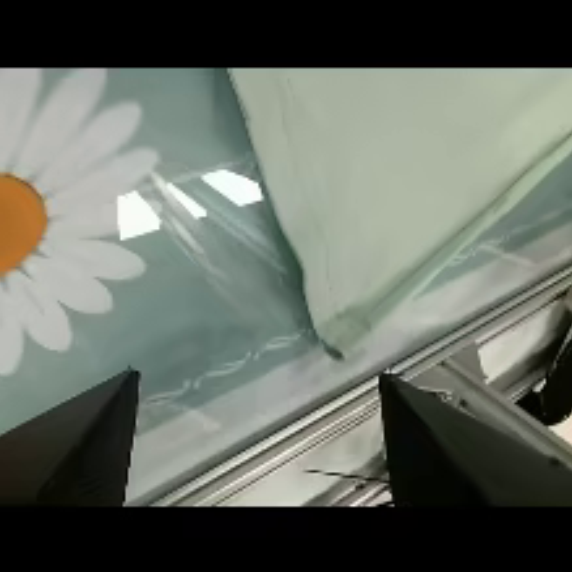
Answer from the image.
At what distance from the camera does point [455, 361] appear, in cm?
I'd estimate 43.1 cm.
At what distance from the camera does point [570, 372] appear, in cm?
I'd estimate 59.5 cm.
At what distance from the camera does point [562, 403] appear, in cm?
I'd estimate 60.4 cm.
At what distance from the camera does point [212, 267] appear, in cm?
I'd estimate 26.2 cm.
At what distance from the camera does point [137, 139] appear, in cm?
I'd estimate 20.9 cm.
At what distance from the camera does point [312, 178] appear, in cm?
I'd estimate 27.4 cm.
